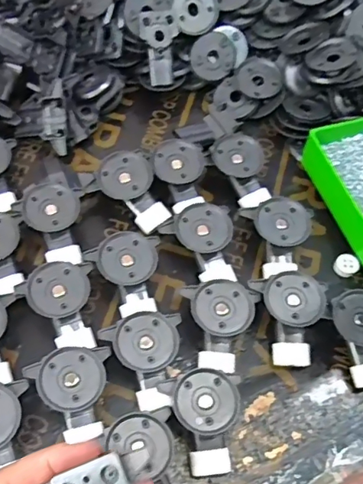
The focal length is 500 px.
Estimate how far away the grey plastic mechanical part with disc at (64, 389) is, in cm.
33.7
